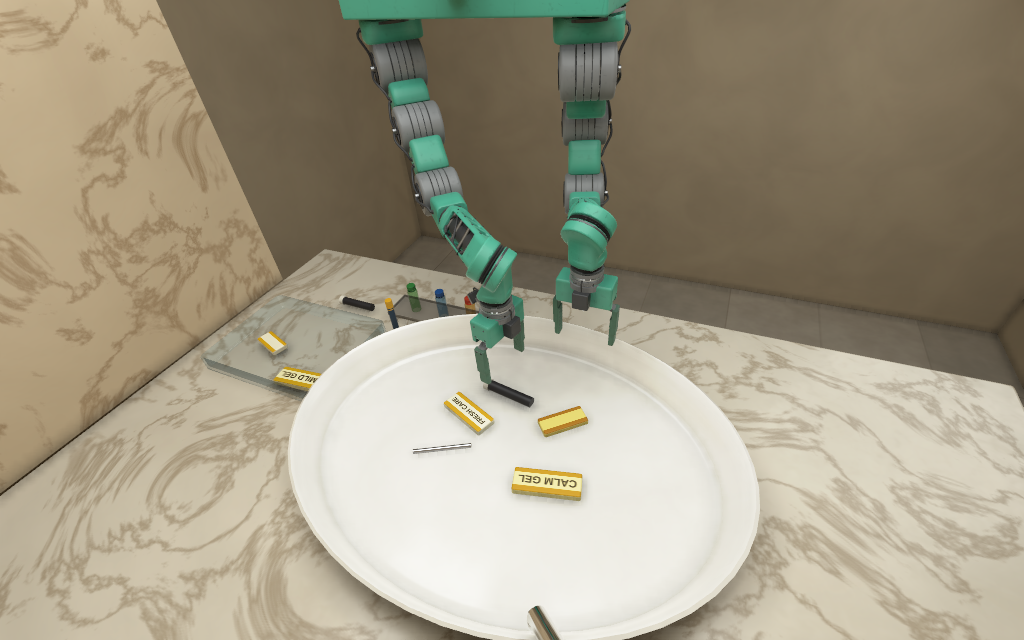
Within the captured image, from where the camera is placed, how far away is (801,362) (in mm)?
1121

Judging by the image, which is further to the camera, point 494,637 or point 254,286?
point 254,286

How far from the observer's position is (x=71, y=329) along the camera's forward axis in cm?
104.9

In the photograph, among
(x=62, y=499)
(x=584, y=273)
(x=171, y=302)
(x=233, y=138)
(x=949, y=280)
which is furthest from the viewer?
(x=949, y=280)

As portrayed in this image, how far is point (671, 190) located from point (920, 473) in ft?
6.47

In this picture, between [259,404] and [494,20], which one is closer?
[259,404]

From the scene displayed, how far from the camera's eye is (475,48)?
8.365ft

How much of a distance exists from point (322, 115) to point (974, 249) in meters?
3.19

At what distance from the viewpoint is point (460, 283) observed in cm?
146.4

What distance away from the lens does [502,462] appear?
0.96m

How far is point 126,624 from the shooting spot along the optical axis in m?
0.78

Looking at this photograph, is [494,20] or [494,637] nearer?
[494,637]

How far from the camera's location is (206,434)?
107.8 centimetres

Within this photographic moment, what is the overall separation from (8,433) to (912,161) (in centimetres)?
313.1

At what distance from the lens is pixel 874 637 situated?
700 millimetres

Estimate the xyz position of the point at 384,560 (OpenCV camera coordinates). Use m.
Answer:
(-0.219, 0.412, 0.823)

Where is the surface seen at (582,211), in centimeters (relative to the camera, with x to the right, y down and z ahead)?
(12.1, -18.6, 82.3)

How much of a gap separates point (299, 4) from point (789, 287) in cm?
286.3

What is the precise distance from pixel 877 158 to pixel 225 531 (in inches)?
107.47

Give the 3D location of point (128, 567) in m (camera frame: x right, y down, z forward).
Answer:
(-0.684, 0.441, 0.856)

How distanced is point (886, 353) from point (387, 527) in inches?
99.30

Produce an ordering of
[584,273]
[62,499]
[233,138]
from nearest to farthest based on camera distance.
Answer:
[584,273] → [62,499] → [233,138]

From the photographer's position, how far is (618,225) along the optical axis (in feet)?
9.35
